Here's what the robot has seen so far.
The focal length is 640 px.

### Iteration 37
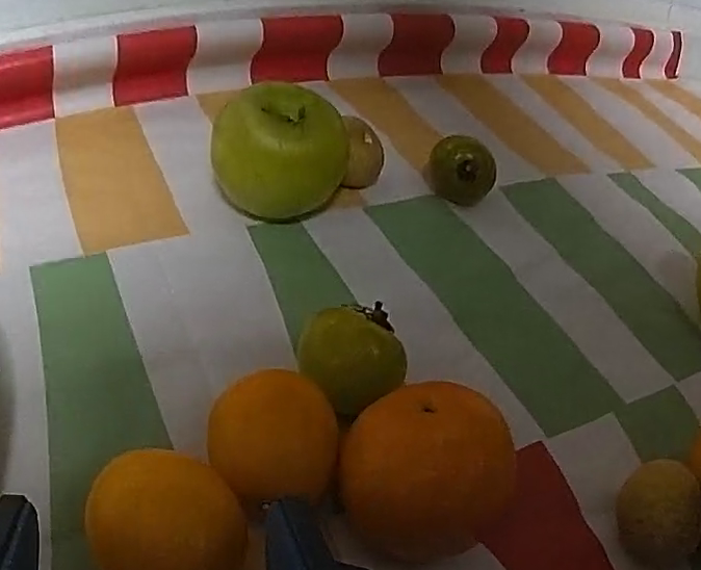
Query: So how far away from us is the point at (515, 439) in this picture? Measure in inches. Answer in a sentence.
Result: The estimated depth of the point at (515, 439) from the camera is 7.0 in.

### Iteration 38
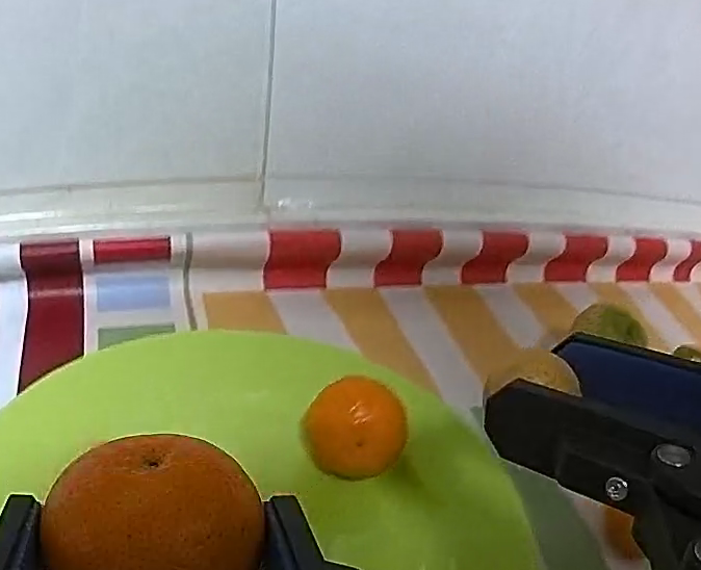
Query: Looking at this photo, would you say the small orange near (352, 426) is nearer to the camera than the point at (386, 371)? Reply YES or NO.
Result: YES
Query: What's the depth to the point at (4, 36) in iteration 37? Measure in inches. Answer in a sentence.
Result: Seen from the camera, the point at (4, 36) in iteration 37 lies at a depth of 9.8 in.
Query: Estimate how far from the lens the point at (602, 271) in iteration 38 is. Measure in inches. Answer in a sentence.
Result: Measured from the camera, the point at (602, 271) in iteration 38 is 18.3 in away.

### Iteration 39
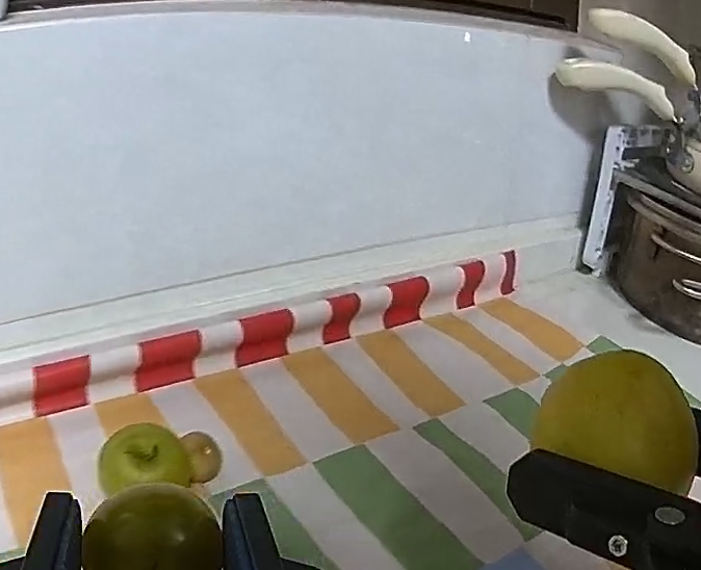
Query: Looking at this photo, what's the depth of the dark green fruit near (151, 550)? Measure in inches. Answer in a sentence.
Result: The dark green fruit near (151, 550) has a depth from the camera of 4.1 in.

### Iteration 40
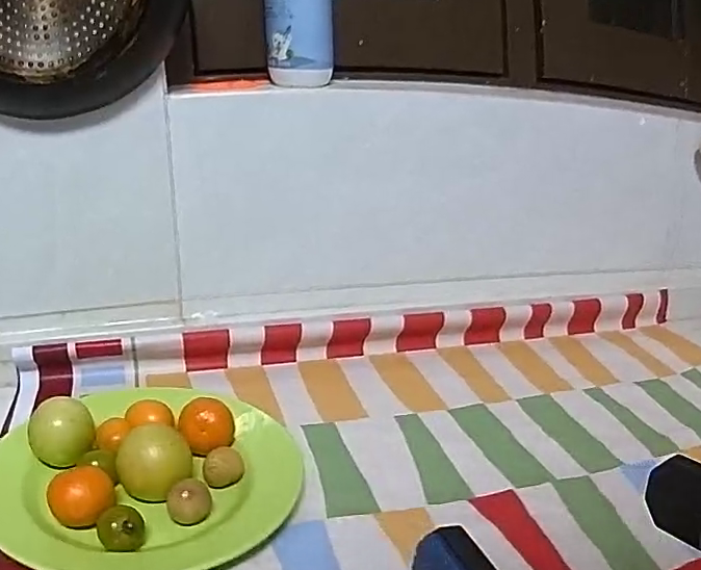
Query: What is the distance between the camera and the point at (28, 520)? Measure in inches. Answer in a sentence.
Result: The point at (28, 520) is at a depth of 13.0 in.
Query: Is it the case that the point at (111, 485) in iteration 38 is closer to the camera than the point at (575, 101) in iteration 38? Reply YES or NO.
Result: YES
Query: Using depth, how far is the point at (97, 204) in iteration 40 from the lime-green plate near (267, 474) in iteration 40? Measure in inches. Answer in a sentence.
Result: The point at (97, 204) in iteration 40 and the lime-green plate near (267, 474) in iteration 40 are 10.9 in apart.
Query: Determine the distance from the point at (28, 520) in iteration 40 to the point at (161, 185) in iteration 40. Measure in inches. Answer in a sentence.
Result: The point at (28, 520) in iteration 40 and the point at (161, 185) in iteration 40 are 12.0 in apart.
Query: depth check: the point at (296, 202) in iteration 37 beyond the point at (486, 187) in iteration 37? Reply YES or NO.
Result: NO
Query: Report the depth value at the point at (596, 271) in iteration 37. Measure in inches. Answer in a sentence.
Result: The point at (596, 271) in iteration 37 sits 9.7 in from the camera.
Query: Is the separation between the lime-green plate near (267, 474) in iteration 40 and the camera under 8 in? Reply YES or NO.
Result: NO
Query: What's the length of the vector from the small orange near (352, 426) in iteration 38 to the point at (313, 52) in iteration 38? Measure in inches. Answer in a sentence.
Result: The segment joining the small orange near (352, 426) in iteration 38 and the point at (313, 52) in iteration 38 has a length of 7.9 in.
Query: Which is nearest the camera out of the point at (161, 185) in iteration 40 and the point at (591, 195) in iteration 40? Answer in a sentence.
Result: Between the point at (161, 185) in iteration 40 and the point at (591, 195) in iteration 40, the one more in the foreground is the point at (161, 185) in iteration 40.
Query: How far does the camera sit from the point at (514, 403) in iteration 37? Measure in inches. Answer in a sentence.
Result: Measured from the camera, the point at (514, 403) in iteration 37 is 7.4 in away.
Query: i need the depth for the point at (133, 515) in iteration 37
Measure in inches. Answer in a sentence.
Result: The point at (133, 515) in iteration 37 sits 4.4 in from the camera.
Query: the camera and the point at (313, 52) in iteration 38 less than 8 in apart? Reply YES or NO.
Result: NO
